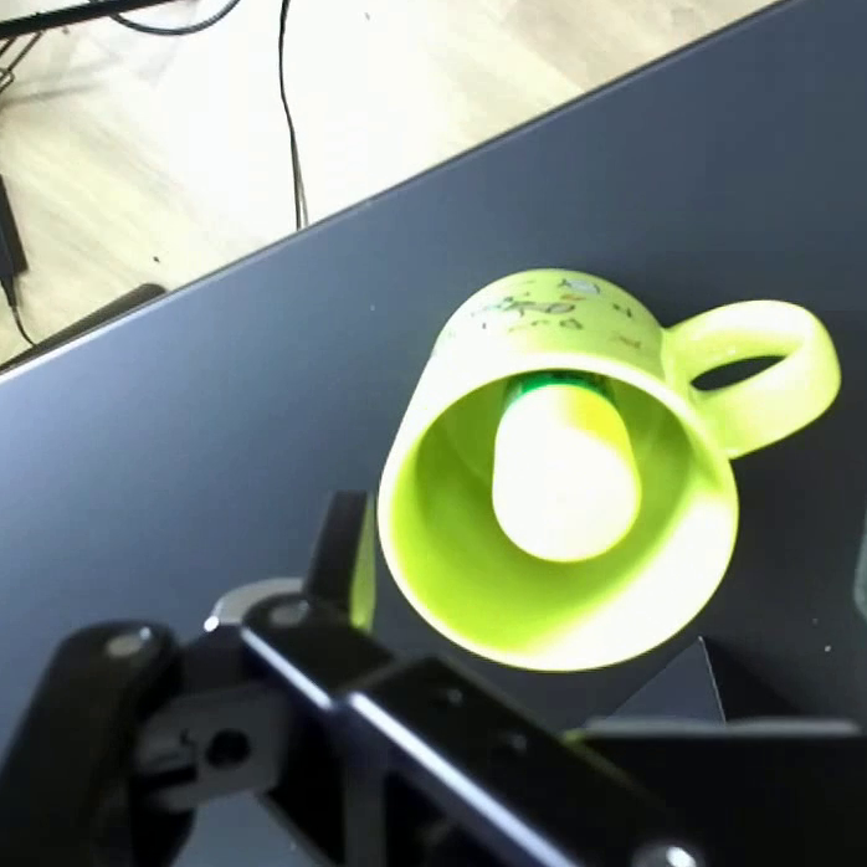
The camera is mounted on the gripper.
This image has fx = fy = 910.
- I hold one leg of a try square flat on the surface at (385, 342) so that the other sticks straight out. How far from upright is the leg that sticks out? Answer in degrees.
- 0°
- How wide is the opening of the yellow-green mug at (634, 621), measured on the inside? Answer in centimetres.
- 8 centimeters
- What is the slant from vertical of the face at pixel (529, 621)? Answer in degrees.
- 15°
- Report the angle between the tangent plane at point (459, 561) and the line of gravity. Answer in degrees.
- 4°
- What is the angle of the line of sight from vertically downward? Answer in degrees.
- 23°
